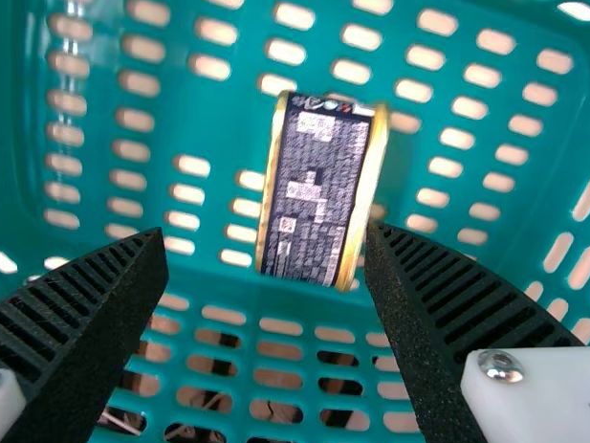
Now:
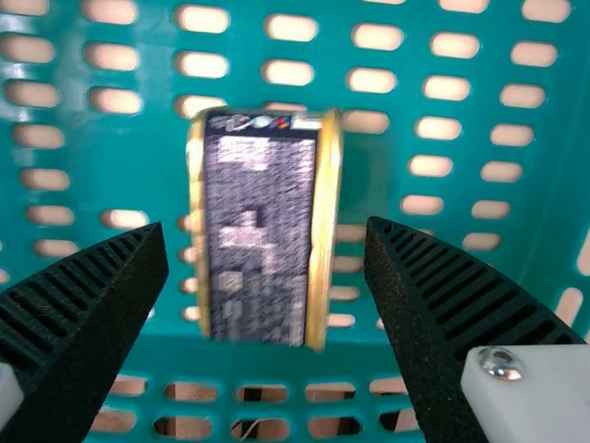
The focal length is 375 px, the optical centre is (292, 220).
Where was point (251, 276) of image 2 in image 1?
[304, 223]
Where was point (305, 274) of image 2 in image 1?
[345, 226]
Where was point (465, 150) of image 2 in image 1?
[474, 159]
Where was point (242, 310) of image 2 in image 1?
[290, 250]
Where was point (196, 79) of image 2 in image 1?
[278, 63]
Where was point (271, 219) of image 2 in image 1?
[327, 179]
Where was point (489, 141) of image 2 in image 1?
[493, 156]
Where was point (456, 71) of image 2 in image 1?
[479, 96]
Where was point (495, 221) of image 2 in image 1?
[486, 221]
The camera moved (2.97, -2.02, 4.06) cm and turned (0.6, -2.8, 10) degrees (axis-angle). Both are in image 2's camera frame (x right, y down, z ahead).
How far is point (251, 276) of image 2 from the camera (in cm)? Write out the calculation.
Same point in image 1: (304, 223)
Lens distortion: small
Corrected for the turn = (304, 223) rotated by (-0.6, 2.8, -10) degrees = (323, 223)
Parallax in x = 323 - 251 = 72 px
Pixels from centre = 323 - 292 = 31 px
Depth = (focal length * move right - pixels from centre * move ahead) / parallax = (375 * 2.97 - 31 * 4.06) / 72 = (1113.75 - 125.86) / 72 = 987.89 / 72 = 13.7 cm
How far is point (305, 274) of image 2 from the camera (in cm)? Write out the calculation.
Same point in image 1: (345, 226)
Lens distortion: small
Corrected for the turn = (345, 226) rotated by (-0.6, 2.8, -10) degrees = (364, 219)
Parallax in x = 364 - 305 = 59 px
Pixels from centre = 364 - 292 = 72 px
Depth = (focal length * move right - pixels from centre * move ahead) / parallax = (375 * 2.97 - 72 * 4.06) / 59 = (1113.75 - 292.32) / 59 = 821.43 / 59 = 13.9 cm
